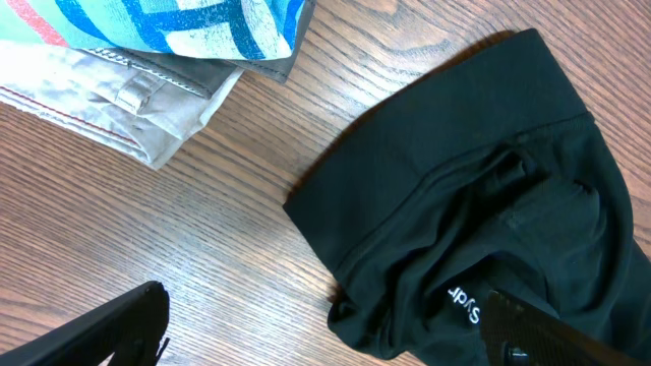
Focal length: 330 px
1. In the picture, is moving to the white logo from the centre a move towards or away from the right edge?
towards
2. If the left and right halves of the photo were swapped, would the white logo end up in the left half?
yes
